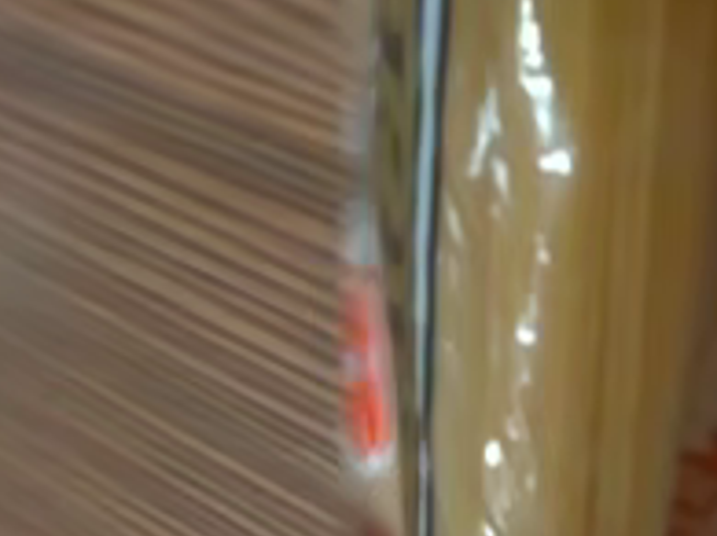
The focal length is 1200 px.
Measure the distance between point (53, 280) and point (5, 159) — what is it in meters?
0.020

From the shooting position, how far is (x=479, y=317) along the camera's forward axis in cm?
6.5

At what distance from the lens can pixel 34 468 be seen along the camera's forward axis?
0.217 m

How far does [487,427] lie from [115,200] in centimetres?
13.0

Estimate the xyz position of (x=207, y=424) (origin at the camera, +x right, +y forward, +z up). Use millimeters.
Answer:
(-22, 188, -24)

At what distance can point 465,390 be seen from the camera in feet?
0.217

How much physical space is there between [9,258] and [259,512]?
6.0cm

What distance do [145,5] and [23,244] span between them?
0.164 feet

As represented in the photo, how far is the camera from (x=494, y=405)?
0.065m

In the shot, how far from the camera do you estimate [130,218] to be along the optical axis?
0.186 meters

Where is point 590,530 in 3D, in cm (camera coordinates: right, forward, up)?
(1.3, 6.4, -1.4)

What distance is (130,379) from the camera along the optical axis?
196mm

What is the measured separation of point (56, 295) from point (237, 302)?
0.038 meters

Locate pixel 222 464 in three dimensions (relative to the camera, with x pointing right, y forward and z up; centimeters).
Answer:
(-2.0, 18.8, -3.1)

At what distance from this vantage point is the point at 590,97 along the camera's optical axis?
0.196 feet

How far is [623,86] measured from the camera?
0.060m

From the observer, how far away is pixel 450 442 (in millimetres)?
68

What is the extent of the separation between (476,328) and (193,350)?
12.5cm
